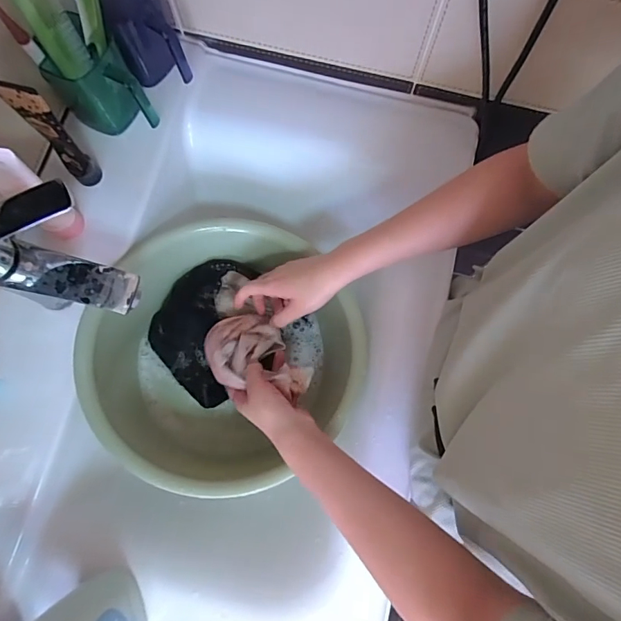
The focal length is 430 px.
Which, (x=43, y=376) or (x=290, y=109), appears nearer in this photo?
(x=43, y=376)

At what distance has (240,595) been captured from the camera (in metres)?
0.443

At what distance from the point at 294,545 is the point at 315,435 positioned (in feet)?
0.514

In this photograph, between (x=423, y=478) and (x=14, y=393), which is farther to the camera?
(x=14, y=393)

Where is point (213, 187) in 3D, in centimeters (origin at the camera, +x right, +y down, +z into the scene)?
(-13.5, -17.1, 59.4)

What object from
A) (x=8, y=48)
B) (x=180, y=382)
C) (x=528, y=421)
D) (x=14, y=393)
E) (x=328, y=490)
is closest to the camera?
(x=528, y=421)

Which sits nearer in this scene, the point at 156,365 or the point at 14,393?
the point at 14,393

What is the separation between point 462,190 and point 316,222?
25.1 centimetres

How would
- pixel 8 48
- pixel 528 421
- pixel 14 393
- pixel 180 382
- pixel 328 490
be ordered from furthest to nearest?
1. pixel 180 382
2. pixel 14 393
3. pixel 8 48
4. pixel 328 490
5. pixel 528 421

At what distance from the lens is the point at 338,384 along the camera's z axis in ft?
1.652

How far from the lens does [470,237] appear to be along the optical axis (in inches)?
16.63

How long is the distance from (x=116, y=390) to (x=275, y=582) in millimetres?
308

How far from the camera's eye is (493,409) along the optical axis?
302 millimetres

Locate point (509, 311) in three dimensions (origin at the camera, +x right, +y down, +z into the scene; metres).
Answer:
(0.140, 0.001, 0.298)

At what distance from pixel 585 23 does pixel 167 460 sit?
2.082 ft

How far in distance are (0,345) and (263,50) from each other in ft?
1.532

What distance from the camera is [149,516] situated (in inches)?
18.53

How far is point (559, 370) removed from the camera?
240 millimetres

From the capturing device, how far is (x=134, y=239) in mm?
506

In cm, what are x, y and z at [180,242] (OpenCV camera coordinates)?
(-15.9, -8.3, 52.4)

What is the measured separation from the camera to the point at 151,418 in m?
0.548

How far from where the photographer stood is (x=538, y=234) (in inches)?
12.48

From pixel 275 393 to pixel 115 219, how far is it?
0.283 metres
